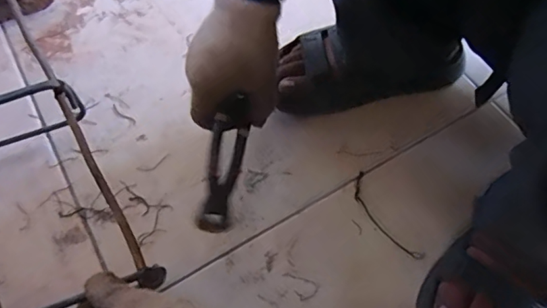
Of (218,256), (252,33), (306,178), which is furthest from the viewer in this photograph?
(306,178)

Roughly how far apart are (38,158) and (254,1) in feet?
1.063

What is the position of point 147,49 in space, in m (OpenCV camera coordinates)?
(-0.175, -0.146, 0.660)

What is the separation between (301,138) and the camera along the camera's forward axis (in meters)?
0.580

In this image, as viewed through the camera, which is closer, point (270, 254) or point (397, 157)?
point (270, 254)

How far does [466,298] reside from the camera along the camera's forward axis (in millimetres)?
454

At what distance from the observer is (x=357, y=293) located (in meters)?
0.486

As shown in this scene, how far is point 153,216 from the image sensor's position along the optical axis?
0.528 metres

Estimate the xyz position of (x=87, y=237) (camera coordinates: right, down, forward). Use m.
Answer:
(-0.200, 0.089, 0.518)

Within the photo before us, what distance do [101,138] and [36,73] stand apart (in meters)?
0.150

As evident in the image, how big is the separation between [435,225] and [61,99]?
42.3 centimetres

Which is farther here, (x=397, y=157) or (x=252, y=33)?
(x=397, y=157)

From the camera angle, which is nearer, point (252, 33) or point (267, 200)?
point (252, 33)

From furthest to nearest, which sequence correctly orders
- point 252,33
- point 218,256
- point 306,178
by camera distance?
1. point 306,178
2. point 218,256
3. point 252,33

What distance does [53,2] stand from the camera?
69.2 centimetres

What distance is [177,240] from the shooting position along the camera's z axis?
0.513 meters

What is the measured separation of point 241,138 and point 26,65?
346mm

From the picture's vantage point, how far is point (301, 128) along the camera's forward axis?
58.6 cm

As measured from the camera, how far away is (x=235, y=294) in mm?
486

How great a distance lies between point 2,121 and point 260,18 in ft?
1.144

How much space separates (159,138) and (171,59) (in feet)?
0.433

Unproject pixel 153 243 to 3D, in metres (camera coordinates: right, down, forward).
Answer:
(-0.127, 0.094, 0.511)

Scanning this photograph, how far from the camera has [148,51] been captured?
2.158 feet
